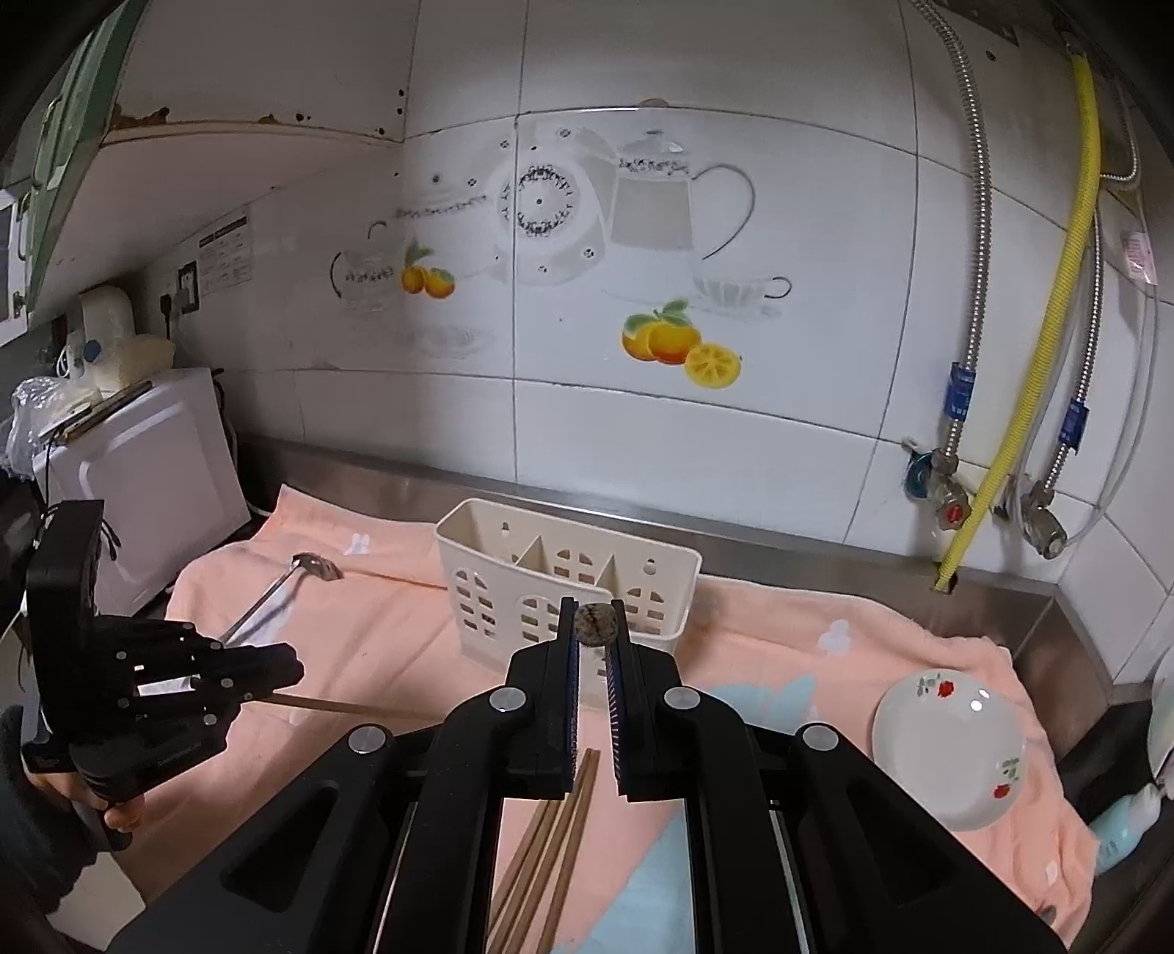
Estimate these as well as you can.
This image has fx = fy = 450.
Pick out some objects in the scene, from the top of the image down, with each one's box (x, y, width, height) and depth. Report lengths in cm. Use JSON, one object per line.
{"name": "metal valve", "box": [905, 450, 66, 81], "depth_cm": 29.9}
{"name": "pink towel", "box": [120, 488, 976, 460], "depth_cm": 40.7}
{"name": "beige plastic utensil holder", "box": [435, 498, 266, 209], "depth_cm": 30.2}
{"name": "metal ladle", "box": [220, 552, 123, 96], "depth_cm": 44.3}

